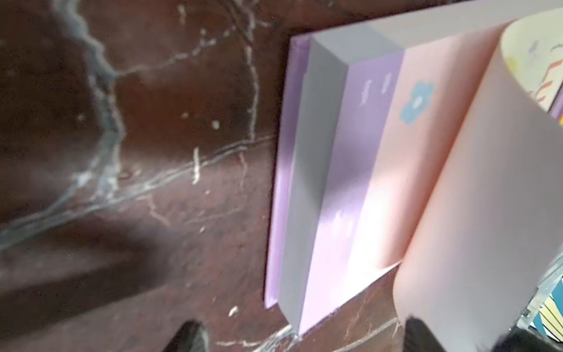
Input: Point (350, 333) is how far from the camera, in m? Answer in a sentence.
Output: From the lens, point (350, 333) is about 0.217 metres away.
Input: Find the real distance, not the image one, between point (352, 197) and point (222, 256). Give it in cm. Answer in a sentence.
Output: As the crow flies, point (352, 197) to point (222, 256) is 3.9 centimetres.
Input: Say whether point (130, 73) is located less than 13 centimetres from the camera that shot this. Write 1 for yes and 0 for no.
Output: 1
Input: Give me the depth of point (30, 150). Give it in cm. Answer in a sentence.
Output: Point (30, 150) lies at roughly 7.1 centimetres from the camera.
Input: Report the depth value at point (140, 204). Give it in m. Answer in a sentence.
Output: The distance from the camera to point (140, 204) is 0.091 metres.
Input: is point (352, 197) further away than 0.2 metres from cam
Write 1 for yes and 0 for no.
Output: 0
